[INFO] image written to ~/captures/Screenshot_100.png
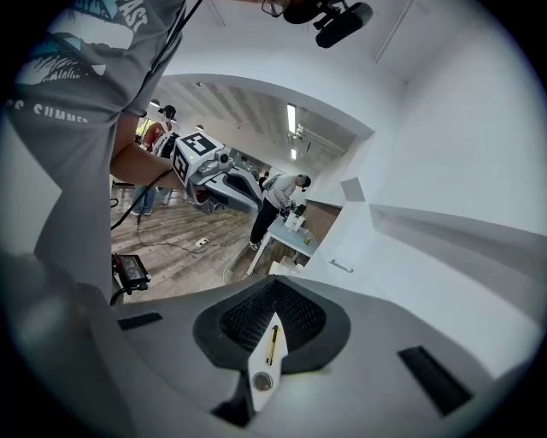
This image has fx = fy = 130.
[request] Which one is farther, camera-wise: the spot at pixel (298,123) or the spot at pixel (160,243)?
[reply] the spot at pixel (298,123)
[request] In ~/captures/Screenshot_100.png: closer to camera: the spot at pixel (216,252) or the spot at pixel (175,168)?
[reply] the spot at pixel (175,168)
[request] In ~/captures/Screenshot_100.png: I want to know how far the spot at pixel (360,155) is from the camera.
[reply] 1.00 m
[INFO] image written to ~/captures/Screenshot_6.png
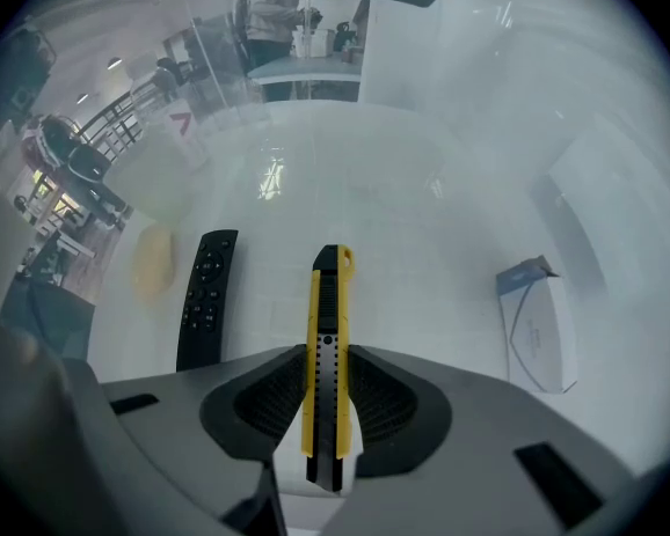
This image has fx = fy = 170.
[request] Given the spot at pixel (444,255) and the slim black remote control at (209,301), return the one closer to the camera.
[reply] the slim black remote control at (209,301)
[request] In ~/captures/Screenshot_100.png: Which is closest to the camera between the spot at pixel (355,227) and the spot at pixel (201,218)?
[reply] the spot at pixel (355,227)
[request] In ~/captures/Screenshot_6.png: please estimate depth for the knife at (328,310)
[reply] 0.11 m
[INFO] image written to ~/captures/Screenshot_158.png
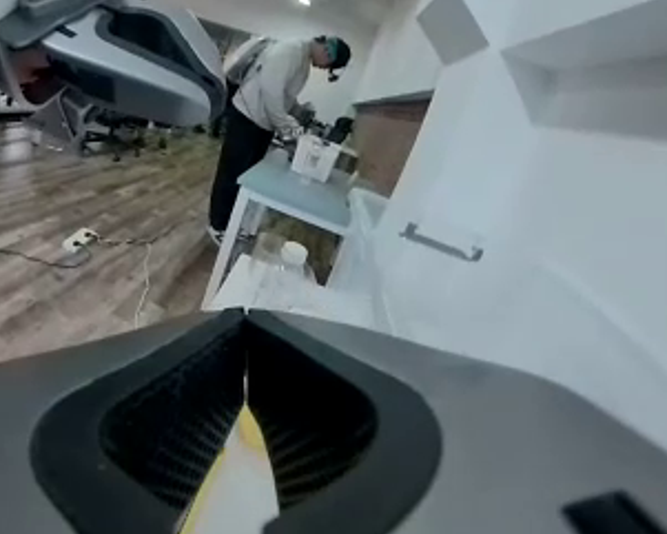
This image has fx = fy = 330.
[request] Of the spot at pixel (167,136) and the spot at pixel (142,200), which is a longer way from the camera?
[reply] the spot at pixel (167,136)
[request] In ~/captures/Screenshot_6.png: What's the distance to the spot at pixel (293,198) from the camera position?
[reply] 0.19 m
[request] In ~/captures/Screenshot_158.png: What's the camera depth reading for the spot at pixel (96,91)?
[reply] 0.13 m
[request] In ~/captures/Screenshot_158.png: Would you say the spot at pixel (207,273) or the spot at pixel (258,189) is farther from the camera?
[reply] the spot at pixel (207,273)
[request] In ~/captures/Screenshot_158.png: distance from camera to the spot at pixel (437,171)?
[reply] 0.92 m
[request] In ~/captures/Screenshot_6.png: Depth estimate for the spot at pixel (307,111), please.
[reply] 0.27 m
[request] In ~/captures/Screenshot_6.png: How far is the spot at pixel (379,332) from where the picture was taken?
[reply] 0.14 m
